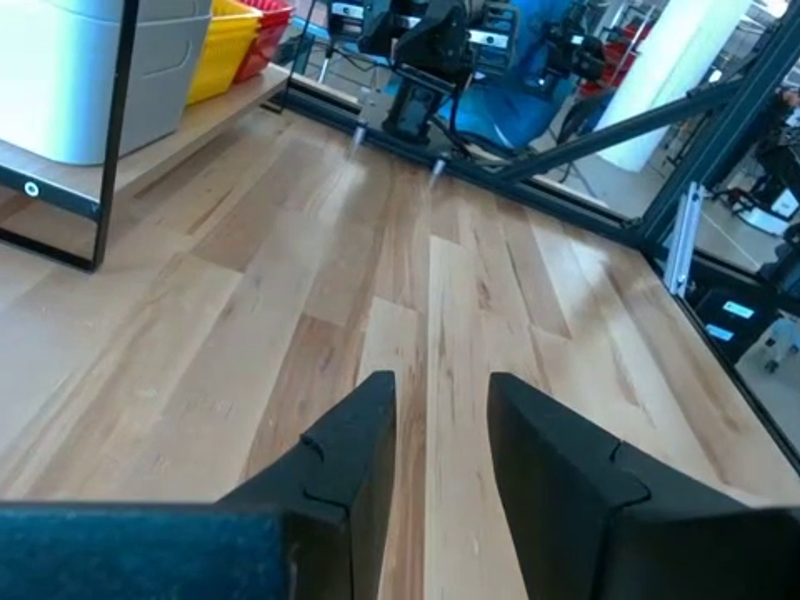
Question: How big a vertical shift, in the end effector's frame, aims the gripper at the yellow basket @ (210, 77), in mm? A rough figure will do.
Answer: 80 mm up

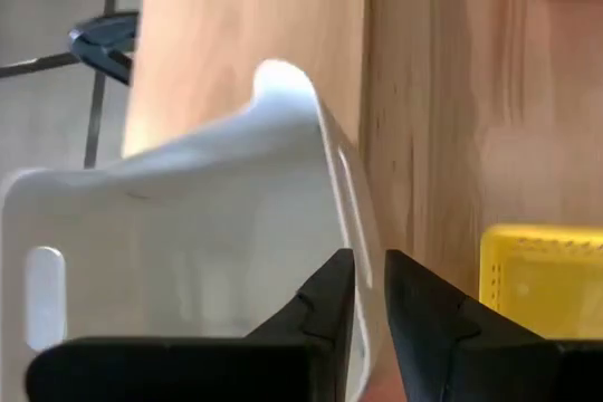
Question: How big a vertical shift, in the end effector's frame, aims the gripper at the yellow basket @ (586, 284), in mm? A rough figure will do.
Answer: 59 mm down

